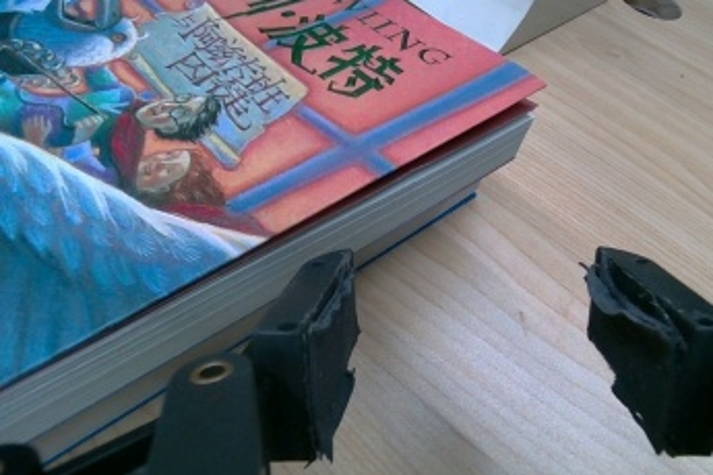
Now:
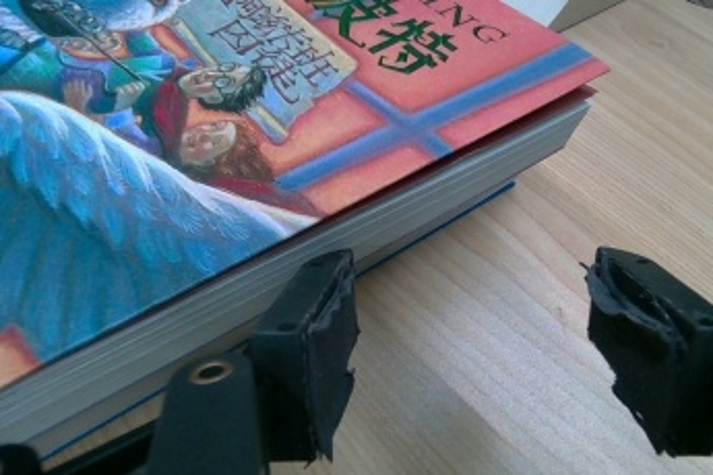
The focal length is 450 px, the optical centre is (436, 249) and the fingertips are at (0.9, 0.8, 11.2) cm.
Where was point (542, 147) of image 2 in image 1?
[490, 160]
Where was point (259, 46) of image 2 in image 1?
[214, 76]
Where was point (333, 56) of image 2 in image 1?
[285, 83]
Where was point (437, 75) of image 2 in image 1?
[383, 97]
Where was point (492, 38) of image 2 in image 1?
[437, 60]
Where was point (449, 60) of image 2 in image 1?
[395, 83]
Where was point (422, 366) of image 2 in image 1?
[387, 374]
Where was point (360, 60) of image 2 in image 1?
[311, 86]
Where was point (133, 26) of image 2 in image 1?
[91, 62]
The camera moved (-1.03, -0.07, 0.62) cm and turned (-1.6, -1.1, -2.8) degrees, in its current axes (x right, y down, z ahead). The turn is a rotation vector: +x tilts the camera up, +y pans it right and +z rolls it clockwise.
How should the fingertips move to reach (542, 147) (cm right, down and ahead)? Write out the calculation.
Match in image 1: (490, 160)
Lens distortion: small
Without the rotation = (490, 160) rotated by (1.6, 1.1, 2.8) degrees = (504, 150)
Disparity in x = 504 - 542 = -38 px
Pixels from centre = 504 - 436 = 68 px
Depth = (focal length · move right - pixels from centre · move ahead) / disparity = (450 · (-1.03) - 68 · 0.62) / (-38) = (-463.5 - 42.16) / (-38) = -505.66 / (-38) = 13.3 cm
Right of the camera = (x - centre x) · depth / focal length = (542 - 436) · 13.3 / 450 = 3.1 cm
Down from the camera = (y - centre y) · depth / focal length = (147 - 249) · 13.3 / 450 = -3.0 cm
Offset = (right, down, depth) - fingertips = (3.1, -3.0, 13.3) - (0.9, 0.8, 11.2) = (2.2, -3.8, 2.1) cm
If I closed now, would that point be between the fingertips? no
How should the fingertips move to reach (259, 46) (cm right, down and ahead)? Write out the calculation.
Match in image 1: (214, 76)
Lens distortion: small
Without the rotation = (214, 76) rotated by (1.6, 1.1, 2.8) degrees = (231, 53)
Disparity in x = 231 - 259 = -28 px
Pixels from centre = 231 - 436 = -205 px
Depth = (focal length · move right - pixels from centre · move ahead) / disparity = (450 · (-1.03) - (-205) · 0.62) / (-28) = (-463.5 - (-127.1)) / (-28) = -336.4 / (-28) = 12.0 cm
Right of the camera = (x - centre x) · depth / focal length = (259 - 436) · 12.0 / 450 = -4.7 cm
Down from the camera = (y - centre y) · depth / focal length = (46 - 249) · 12.0 / 450 = -5.4 cm
Offset = (right, down, depth) - fingertips = (-4.7, -5.4, 12.0) - (0.9, 0.8, 11.2) = (-5.6, -6.2, 0.8) cm
If I closed now, would that point be between the fingertips? no
